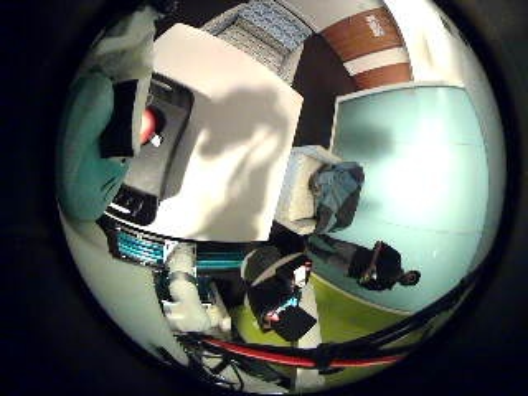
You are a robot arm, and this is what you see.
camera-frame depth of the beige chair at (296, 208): 113.8 centimetres
